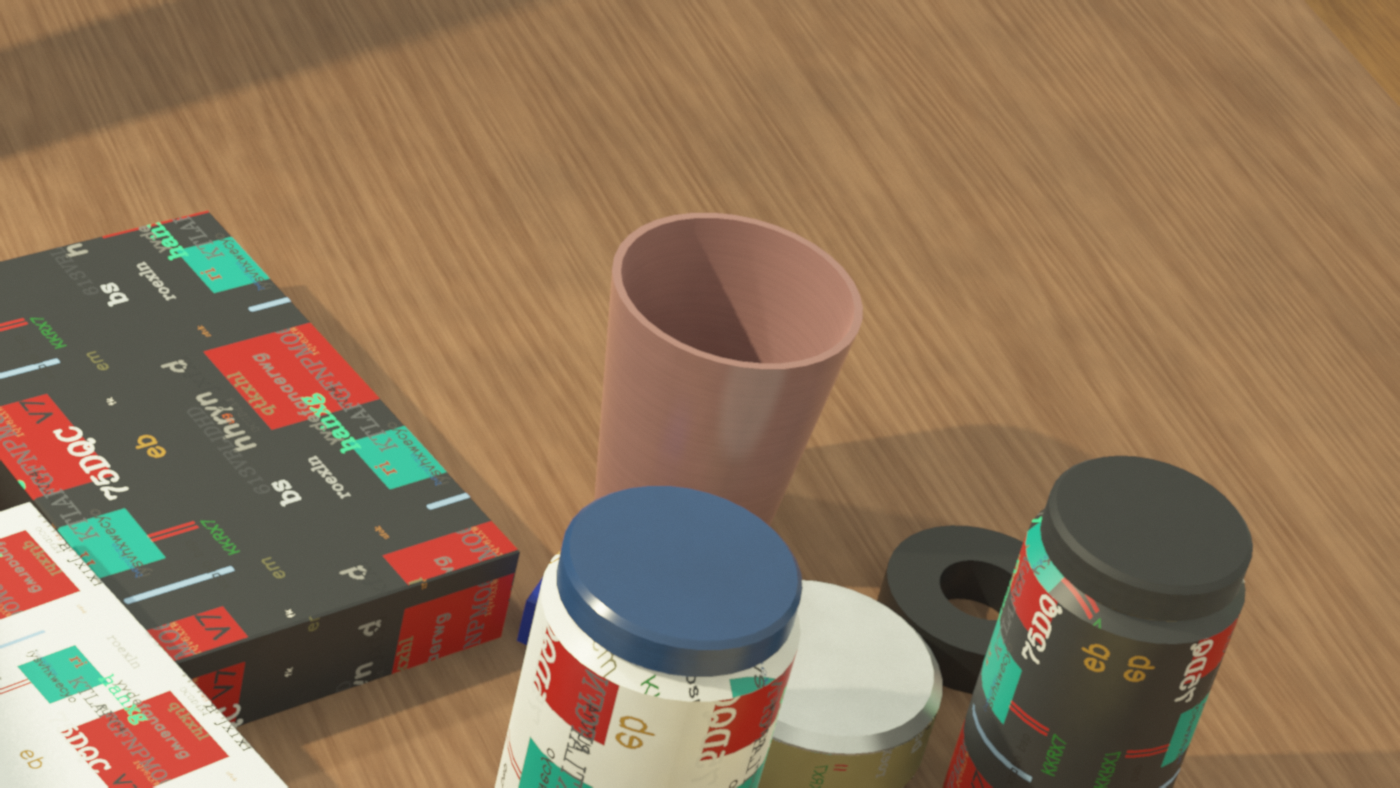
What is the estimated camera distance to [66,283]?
130.9 centimetres

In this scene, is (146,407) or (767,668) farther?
(146,407)

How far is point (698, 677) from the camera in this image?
1102 millimetres

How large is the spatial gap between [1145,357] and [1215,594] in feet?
1.132

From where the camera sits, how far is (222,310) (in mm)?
1315

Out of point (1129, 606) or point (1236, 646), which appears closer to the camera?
point (1129, 606)

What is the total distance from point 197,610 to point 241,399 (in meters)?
0.112

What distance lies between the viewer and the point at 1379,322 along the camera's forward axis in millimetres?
1532

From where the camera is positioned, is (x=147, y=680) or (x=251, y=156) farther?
(x=251, y=156)

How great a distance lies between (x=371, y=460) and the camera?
49.84 inches

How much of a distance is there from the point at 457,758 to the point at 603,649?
134 mm

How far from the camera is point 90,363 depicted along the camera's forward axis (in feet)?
4.188

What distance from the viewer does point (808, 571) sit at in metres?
1.331

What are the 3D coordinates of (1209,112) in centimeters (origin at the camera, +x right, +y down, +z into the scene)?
(22.7, -12.5, 163.7)

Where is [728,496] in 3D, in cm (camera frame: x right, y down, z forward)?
(1.0, 3.6, 128.2)

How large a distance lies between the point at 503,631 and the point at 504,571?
0.112 feet

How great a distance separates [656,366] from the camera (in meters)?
1.249

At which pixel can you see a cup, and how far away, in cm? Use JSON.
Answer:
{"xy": [706, 397], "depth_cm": 124.7}
